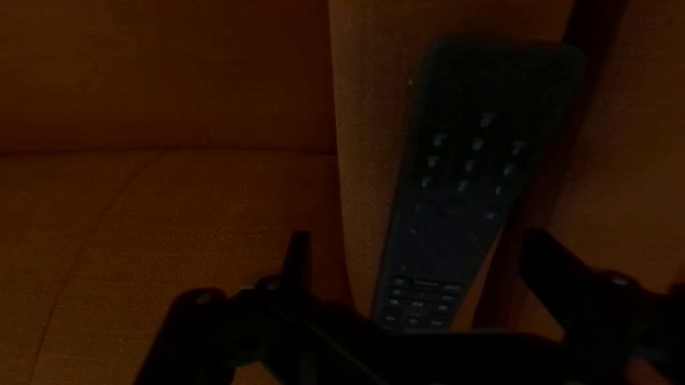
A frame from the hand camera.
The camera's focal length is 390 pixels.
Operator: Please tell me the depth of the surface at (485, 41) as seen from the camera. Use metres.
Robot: approximately 0.11 m
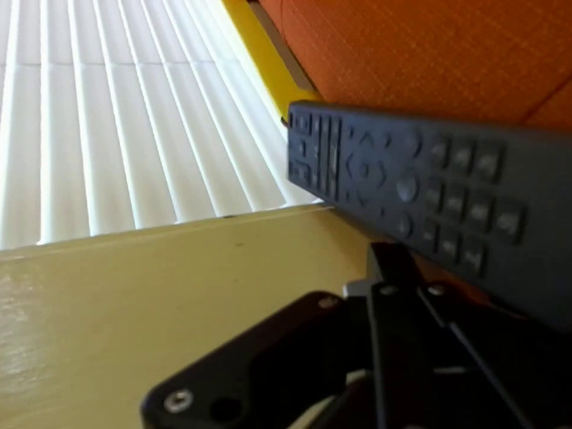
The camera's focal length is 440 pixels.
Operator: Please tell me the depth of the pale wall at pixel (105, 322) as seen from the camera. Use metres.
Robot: approximately 0.17 m
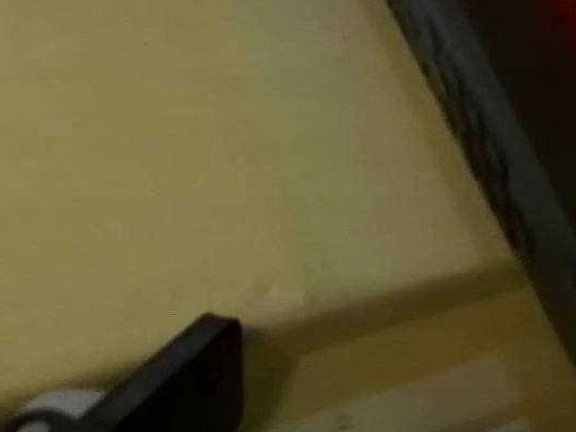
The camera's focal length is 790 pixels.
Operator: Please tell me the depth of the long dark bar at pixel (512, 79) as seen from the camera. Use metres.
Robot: approximately 0.15 m
